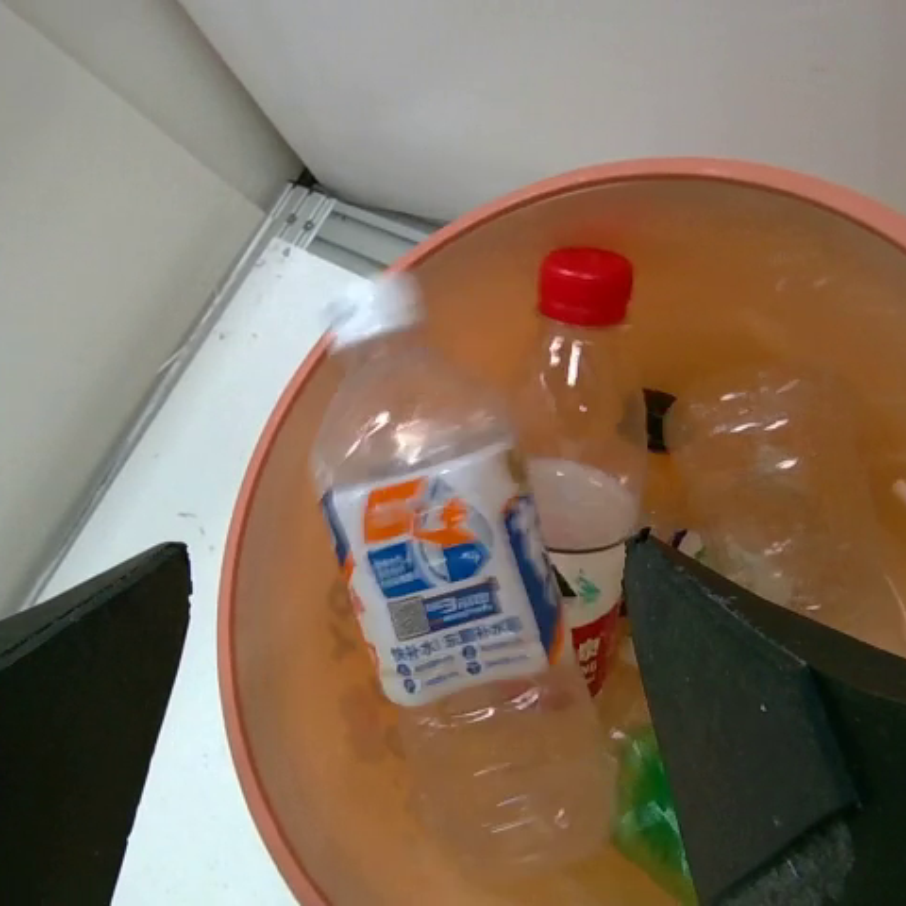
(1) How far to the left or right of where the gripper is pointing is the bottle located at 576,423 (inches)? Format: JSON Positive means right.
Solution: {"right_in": 2.1}
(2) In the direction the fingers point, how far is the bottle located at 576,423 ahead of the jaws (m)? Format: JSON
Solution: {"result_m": 0.090}
